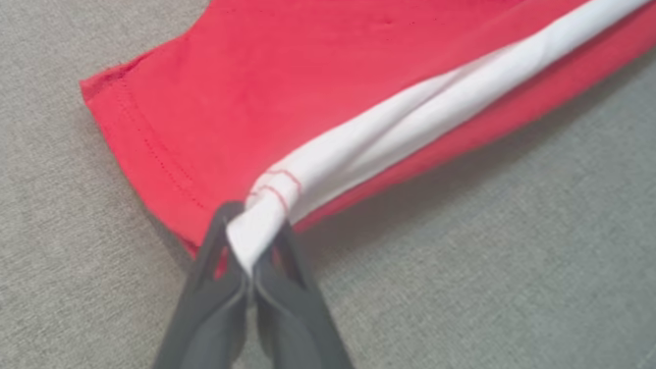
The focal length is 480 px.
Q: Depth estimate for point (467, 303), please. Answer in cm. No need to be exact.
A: approx. 17 cm
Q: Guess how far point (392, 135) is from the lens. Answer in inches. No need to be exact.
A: approx. 6 in
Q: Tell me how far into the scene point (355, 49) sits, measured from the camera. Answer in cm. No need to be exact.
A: approx. 22 cm
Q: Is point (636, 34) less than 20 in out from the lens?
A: yes
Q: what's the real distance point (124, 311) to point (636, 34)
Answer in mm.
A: approx. 227 mm
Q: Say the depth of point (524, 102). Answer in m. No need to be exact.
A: approx. 0.18 m
